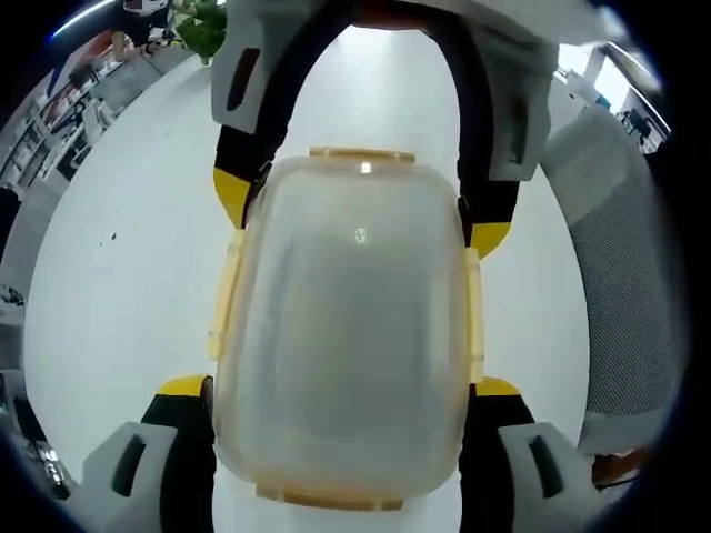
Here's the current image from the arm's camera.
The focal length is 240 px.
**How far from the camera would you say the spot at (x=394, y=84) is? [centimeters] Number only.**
30.0

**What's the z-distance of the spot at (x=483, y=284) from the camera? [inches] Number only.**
6.8

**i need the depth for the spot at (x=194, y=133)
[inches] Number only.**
10.2

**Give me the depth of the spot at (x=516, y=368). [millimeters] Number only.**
145

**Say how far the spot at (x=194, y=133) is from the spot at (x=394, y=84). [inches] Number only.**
13.1

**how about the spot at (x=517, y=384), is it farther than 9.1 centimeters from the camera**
yes

